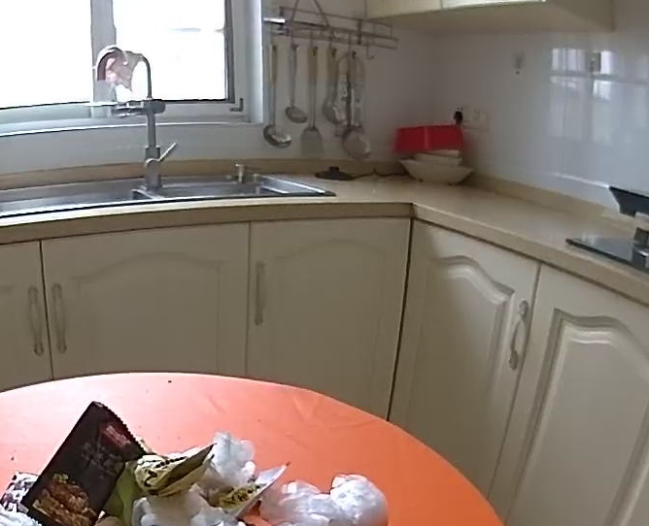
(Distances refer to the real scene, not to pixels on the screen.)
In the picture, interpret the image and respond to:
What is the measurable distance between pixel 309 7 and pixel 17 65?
2.948 feet

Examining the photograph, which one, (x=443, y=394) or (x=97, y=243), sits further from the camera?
(x=443, y=394)

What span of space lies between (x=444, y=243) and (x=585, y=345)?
16.85 inches

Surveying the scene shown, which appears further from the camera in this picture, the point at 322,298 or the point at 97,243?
the point at 322,298

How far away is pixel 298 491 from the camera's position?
0.40 meters

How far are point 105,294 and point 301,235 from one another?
17.26 inches

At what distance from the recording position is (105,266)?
1118 mm

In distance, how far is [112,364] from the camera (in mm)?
1167

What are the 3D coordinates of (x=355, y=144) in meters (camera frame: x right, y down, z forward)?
(0.110, -0.388, 1.976)

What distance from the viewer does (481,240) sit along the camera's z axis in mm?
1282

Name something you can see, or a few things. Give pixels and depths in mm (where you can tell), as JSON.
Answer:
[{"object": "sink", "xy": [139, 194]}, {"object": "dark snack packet", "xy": [84, 476], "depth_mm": 371}]

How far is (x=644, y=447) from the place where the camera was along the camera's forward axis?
941 mm

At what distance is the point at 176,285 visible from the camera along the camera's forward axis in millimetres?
1203

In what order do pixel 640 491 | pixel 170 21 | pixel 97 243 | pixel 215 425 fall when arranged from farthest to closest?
pixel 170 21 → pixel 97 243 → pixel 640 491 → pixel 215 425

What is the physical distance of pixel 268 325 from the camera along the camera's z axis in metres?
1.33

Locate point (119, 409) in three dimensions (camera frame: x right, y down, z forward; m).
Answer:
(-0.201, 0.143, 0.562)

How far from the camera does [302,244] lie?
1.33 metres

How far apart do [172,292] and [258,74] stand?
0.89 m
